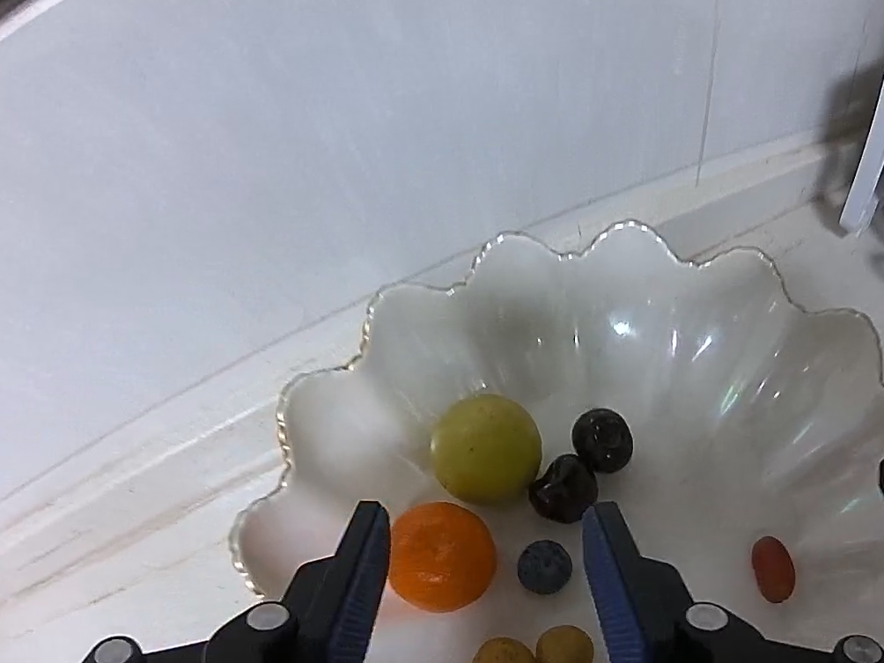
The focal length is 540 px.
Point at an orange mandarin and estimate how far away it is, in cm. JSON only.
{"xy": [442, 557], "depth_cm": 19.8}
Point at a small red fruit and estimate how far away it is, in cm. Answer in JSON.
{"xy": [772, 569], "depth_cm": 19.6}
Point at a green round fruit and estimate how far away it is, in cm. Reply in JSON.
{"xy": [486, 450], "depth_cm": 22.0}
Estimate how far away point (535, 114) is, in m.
0.23
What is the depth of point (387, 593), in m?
0.21
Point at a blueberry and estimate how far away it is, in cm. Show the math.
Location: (543, 566)
Endpoints: (524, 588), (564, 548)
Span in the image = sqrt((564 - 524)^2 + (588 - 548)^2) = 57 px
True span: about 2.3 cm
Depth = focal length * true span / span in the image = 540 * 2.3 / 57 = 21.8 cm
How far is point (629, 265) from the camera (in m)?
0.26
